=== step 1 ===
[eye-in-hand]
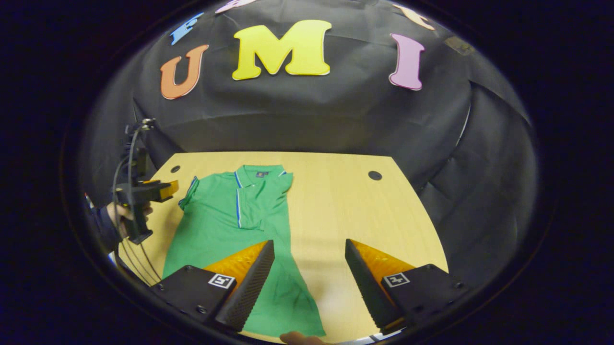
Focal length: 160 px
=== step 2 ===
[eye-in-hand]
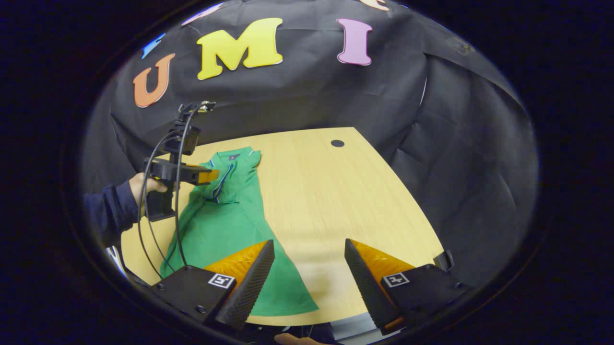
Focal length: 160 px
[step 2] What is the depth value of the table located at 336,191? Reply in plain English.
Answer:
The camera sees the table located at 336,191 at a depth of 40.0 cm.
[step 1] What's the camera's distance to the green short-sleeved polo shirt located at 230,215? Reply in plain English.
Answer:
The distance between the camera and the green short-sleeved polo shirt located at 230,215 comes out to 36.0 cm.
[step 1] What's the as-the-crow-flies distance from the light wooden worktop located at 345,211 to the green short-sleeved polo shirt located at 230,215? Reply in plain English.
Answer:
A string stretched from the light wooden worktop located at 345,211 to the green short-sleeved polo shirt located at 230,215 would measure 30.6 cm.
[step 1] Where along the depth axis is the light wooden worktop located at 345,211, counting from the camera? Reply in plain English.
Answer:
The distance between the camera and the light wooden worktop located at 345,211 comes out to 39.4 cm.
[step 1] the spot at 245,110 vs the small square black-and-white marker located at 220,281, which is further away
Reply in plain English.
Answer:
Of the spot at 245,110 and the small square black-and-white marker located at 220,281, the one sitting further away is the spot at 245,110.
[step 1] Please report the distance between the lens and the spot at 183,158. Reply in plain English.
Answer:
Along the camera's viewing axis, the spot at 183,158 is 59.5 cm out.
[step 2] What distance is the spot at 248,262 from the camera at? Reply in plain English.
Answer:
Looking through the camera, the spot at 248,262 is about 9.6 cm away.
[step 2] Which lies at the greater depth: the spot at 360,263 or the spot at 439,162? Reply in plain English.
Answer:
Measured from the camera, the farther of the spot at 360,263 and the spot at 439,162 is the spot at 439,162.
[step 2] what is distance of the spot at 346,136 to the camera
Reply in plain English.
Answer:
Relative to the camera, the spot at 346,136 sits at a depth of 65.2 cm.
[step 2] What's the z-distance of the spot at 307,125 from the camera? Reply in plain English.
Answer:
The image puts the spot at 307,125 at a depth of 67.7 cm.
